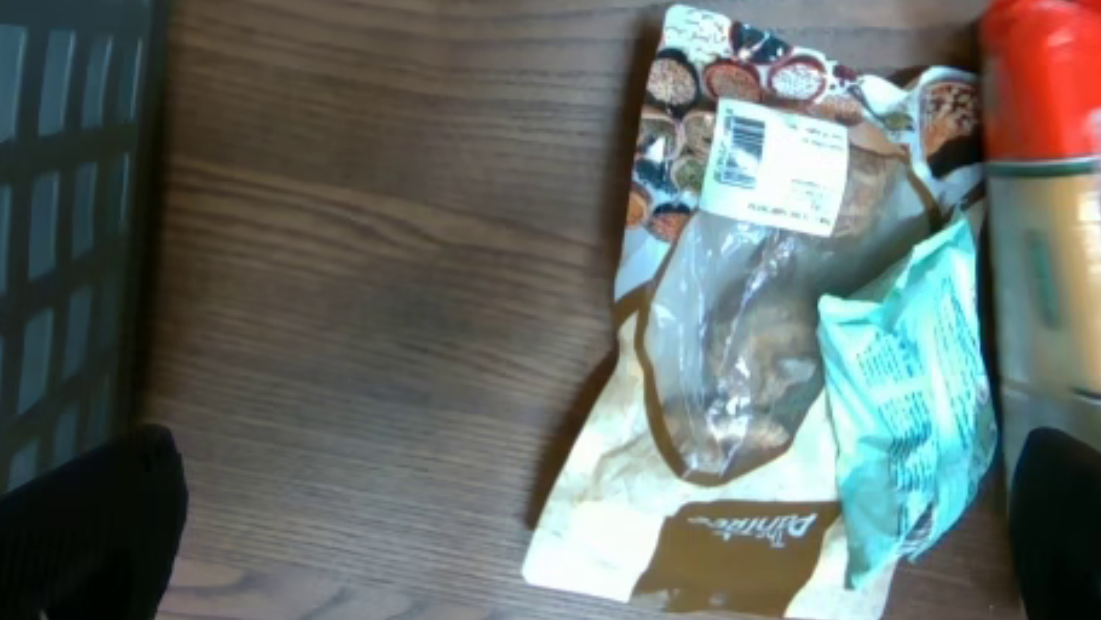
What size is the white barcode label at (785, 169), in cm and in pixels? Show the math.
Actual size ≈ 4.9 cm
Opposite edges: (711, 155), (844, 181)
Apparent size = sqrt((844 - 711)^2 + (181 - 155)^2) = 136 px
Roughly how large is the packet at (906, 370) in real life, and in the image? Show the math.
Actual size ≈ 10.9 cm
Opposite edges: (895, 265), (926, 549)
Apparent size = sqrt((926 - 895)^2 + (549 - 265)^2) = 286 px
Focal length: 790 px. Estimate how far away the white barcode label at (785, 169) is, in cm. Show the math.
Depth = focal length * actual size / apparent size = 790 * 4.9 / 136 = 28.5 cm
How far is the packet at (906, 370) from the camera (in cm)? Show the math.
Depth = focal length * actual size / apparent size = 790 * 10.9 / 286 = 30.1 cm
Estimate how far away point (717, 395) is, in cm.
28.8
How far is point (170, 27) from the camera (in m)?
0.29
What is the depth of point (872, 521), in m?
0.29
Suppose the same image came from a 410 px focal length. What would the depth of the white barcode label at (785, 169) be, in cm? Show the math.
Depth = focal length * actual size / apparent size = 410 * 4.9 / 136 = 14.8 cm
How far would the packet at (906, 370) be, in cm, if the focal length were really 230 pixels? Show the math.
Depth = focal length * actual size / apparent size = 230 * 10.9 / 286 = 8.8 cm
